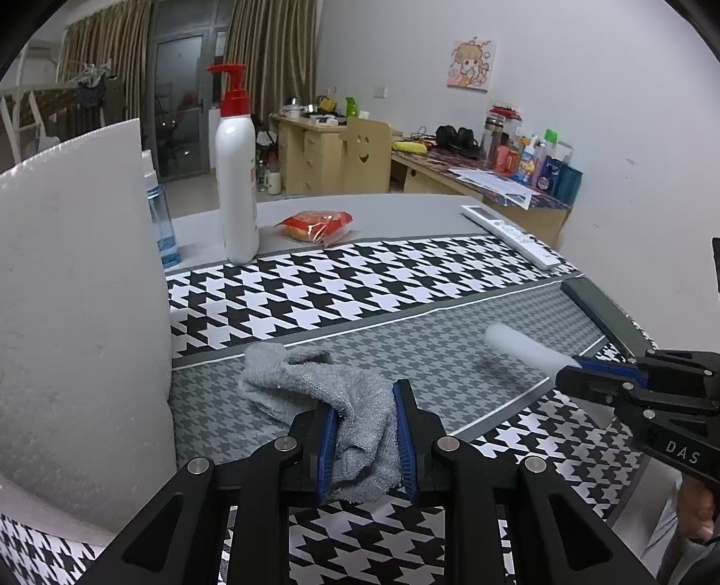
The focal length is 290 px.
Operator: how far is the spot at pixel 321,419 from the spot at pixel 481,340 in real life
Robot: 18.0 cm
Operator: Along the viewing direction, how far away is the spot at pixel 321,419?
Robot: 9.0 cm
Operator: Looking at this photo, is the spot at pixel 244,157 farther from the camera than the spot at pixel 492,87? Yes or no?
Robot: no
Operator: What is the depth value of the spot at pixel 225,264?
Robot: 27.8 cm
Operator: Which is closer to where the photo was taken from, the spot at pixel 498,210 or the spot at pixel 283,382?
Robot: the spot at pixel 283,382
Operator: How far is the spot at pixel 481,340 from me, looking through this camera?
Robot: 22.8 cm
